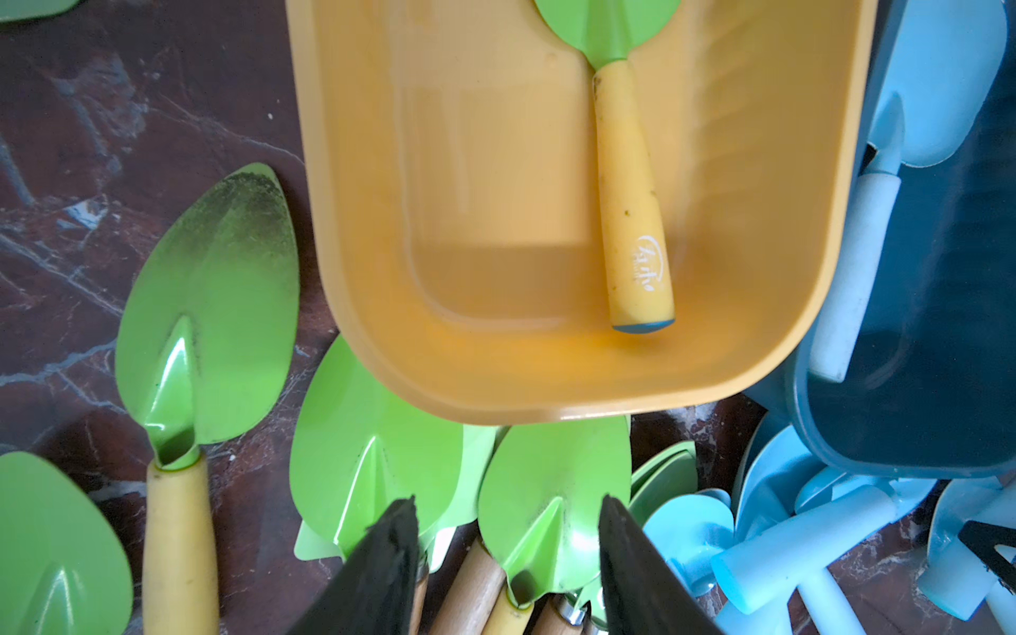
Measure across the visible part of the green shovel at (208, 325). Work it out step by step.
Physical size ≈ 17.3 cm
Edges: (142, 593), (249, 165)
Size in pixels = √((249 − 142)² + (593 − 165)²) = 441 px
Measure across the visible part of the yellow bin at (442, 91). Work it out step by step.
Physical size ≈ 14.3 cm
Edges: (582, 57), (582, 417)
Size in pixels = 417 − 57 = 360 px
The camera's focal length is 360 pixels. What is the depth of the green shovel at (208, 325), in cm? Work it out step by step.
Depth = focal length × physical size / size in pixels = 360 × 17.3 / 441 = 14.1 cm
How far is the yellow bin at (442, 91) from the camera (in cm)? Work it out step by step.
Depth = focal length × physical size / size in pixels = 360 × 14.3 / 360 = 14.3 cm
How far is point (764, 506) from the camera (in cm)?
21.1
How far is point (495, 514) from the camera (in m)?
0.175
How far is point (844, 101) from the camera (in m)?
0.114
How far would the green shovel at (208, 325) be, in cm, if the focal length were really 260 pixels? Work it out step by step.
Depth = focal length × physical size / size in pixels = 260 × 17.3 / 441 = 10.2 cm
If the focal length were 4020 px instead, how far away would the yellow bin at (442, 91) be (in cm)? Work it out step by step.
Depth = focal length × physical size / size in pixels = 4020 × 14.3 / 360 = 159.7 cm
